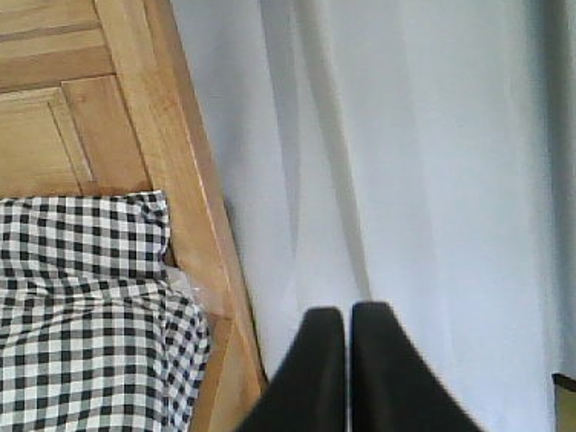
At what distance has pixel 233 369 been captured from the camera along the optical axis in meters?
0.97

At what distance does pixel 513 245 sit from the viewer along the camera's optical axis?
0.98m

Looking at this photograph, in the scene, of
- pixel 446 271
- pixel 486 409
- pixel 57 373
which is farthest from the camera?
pixel 486 409

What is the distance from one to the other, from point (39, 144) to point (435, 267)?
517mm

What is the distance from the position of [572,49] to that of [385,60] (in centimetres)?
25.9

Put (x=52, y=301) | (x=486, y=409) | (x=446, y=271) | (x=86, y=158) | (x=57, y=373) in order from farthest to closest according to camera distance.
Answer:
(x=486, y=409), (x=446, y=271), (x=86, y=158), (x=52, y=301), (x=57, y=373)

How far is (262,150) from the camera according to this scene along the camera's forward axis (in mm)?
986

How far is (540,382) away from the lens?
3.505 feet

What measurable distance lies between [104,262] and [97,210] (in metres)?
0.06

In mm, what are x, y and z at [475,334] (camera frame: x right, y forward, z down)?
(258, 1043, 163)

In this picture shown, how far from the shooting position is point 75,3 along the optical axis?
2.613 ft

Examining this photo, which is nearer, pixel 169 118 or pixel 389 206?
pixel 169 118

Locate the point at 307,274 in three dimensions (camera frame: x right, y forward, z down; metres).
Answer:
(0.026, 1.030, 0.079)

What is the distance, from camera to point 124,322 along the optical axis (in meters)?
0.79

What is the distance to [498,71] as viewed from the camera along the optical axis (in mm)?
885

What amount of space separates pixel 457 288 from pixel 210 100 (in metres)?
0.41

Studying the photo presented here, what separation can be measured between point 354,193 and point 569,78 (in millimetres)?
333

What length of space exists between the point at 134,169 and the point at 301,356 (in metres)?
0.82

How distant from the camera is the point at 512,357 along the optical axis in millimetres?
1054

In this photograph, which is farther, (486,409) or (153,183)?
(486,409)

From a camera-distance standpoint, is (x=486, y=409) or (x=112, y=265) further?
(x=486, y=409)

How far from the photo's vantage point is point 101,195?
36.29 inches

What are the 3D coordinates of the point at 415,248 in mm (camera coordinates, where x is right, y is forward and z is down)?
(167, 985, 43)
